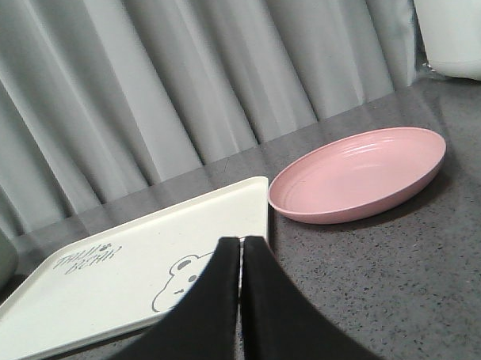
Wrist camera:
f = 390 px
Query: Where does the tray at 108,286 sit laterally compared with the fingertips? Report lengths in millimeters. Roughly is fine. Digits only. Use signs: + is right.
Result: -156
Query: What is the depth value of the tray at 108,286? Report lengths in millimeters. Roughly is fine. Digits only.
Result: 472
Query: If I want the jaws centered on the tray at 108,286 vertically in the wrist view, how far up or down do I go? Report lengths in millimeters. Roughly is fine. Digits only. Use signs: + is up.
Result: -231
